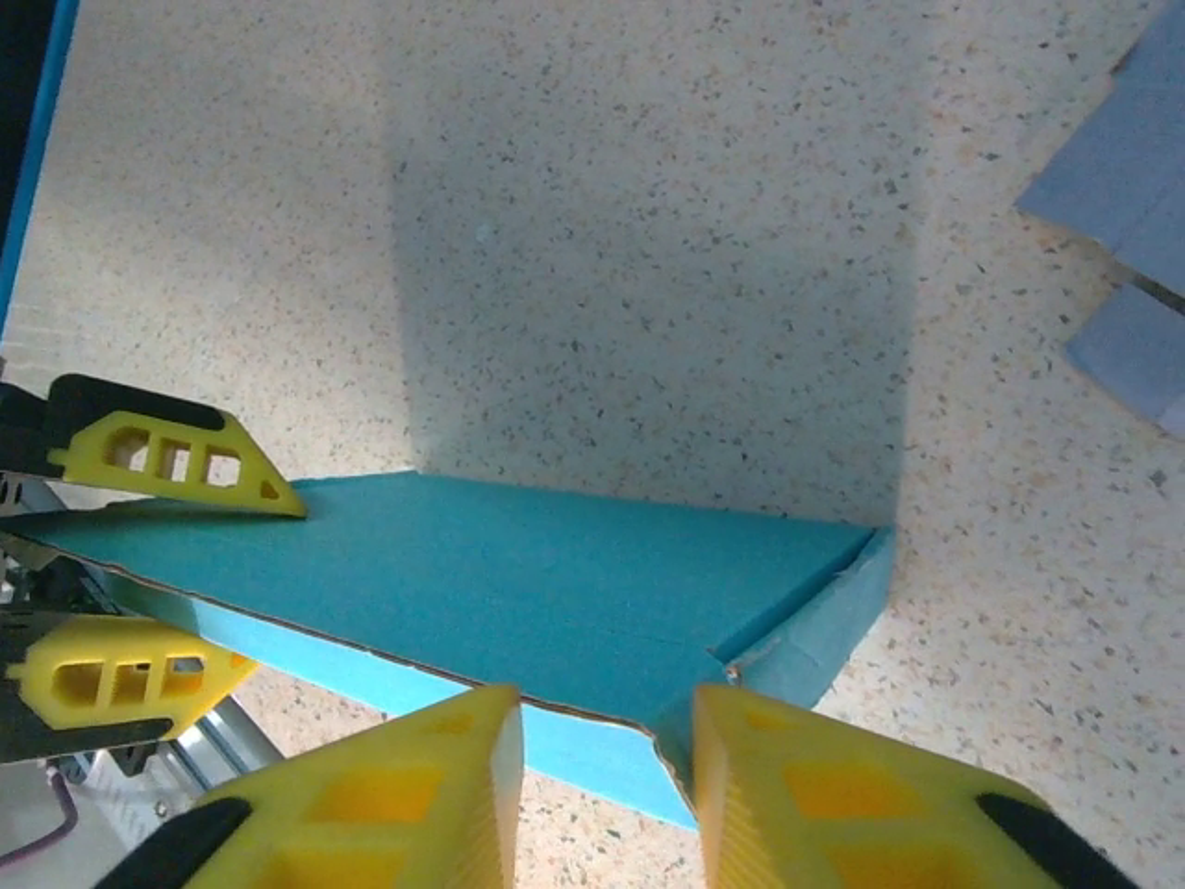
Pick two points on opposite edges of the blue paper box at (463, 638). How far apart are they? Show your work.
Real size ~ 18.0 cm
Opposite edges: (115, 596), (830, 683)
Size in pixels = sqrt((830 - 115)**2 + (683 - 596)**2) = 720 px
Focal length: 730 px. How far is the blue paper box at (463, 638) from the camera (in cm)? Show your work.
Distance = focal length * real size / size in pixels = 730 * 18.0 / 720 = 18.2 cm
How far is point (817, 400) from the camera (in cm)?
23.5
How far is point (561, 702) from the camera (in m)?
0.107
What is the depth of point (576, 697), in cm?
10.8
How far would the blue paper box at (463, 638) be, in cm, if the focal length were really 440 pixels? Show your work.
Distance = focal length * real size / size in pixels = 440 * 18.0 / 720 = 11.0 cm
